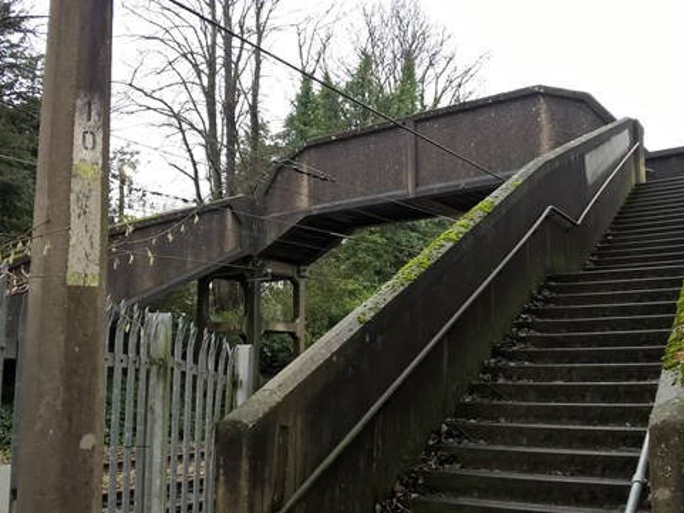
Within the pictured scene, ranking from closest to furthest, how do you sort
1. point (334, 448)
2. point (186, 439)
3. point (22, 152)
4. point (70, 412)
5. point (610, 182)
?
point (70, 412)
point (186, 439)
point (334, 448)
point (610, 182)
point (22, 152)

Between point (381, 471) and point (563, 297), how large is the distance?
155 inches

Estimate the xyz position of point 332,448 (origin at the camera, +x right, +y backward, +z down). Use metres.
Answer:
(-0.07, -4.73, 1.28)

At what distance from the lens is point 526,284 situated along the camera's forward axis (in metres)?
8.04

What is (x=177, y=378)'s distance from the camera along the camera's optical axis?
3.86 m

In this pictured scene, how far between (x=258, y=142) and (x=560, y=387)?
879 inches

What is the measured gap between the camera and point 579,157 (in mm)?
10649

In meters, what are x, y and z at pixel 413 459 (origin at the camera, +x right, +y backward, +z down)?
(0.56, -5.57, 1.61)

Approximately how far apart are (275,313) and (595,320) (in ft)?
60.3

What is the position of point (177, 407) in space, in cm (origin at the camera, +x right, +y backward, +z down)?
(-89, -386, 82)

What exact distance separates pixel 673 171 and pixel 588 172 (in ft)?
28.6

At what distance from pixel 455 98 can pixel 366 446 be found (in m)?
29.3

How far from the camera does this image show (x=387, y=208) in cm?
1486

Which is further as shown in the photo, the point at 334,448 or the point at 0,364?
the point at 334,448

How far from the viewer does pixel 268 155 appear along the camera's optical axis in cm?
2666

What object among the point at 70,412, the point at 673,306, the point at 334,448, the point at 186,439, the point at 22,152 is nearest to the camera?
the point at 70,412

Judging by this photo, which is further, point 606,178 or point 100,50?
point 606,178

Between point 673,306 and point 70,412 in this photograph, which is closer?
point 70,412

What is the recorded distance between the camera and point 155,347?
376cm

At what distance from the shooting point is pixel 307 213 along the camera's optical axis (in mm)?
15421

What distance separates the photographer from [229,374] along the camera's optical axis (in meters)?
4.56

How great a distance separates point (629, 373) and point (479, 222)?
6.46ft

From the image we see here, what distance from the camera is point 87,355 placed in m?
2.60
